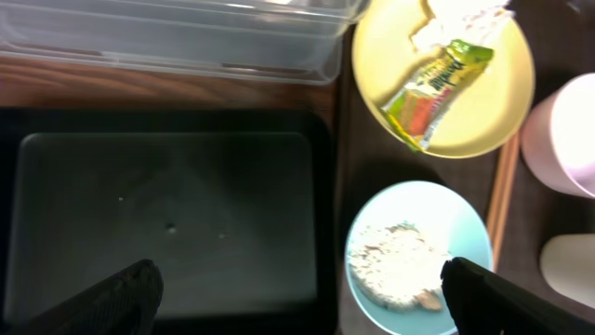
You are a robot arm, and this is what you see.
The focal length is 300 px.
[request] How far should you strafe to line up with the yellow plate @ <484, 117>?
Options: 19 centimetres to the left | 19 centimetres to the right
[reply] 19 centimetres to the right
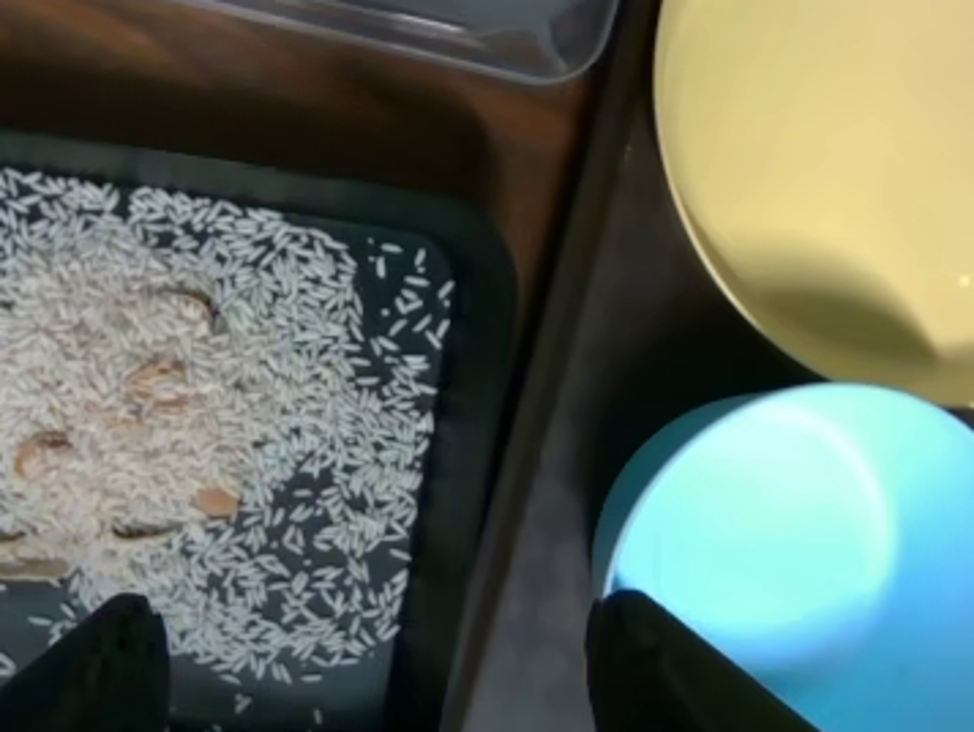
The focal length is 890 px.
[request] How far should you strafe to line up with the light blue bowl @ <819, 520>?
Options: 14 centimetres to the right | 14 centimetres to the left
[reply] 14 centimetres to the right
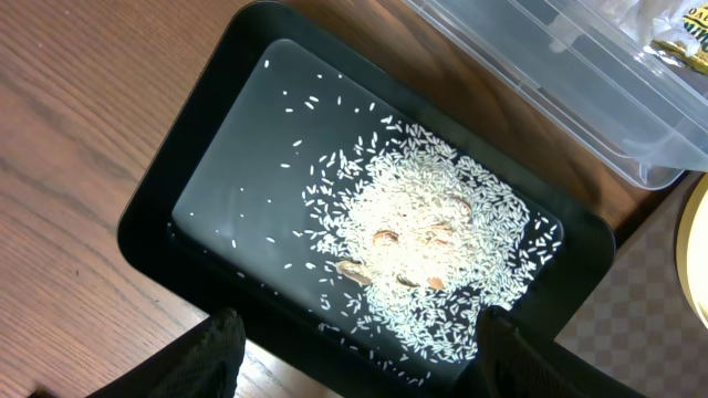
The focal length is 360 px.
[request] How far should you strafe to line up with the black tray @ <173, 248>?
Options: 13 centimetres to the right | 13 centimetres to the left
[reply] 13 centimetres to the left
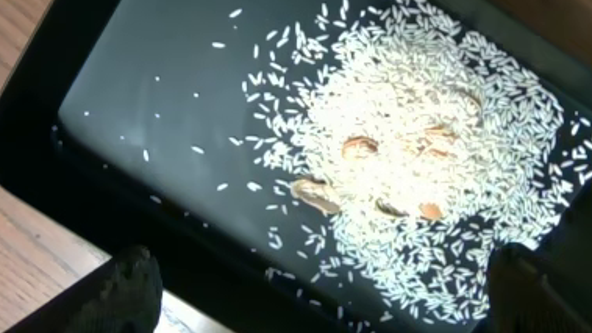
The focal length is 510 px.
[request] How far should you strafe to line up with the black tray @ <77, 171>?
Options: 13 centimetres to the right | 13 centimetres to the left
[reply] 13 centimetres to the left
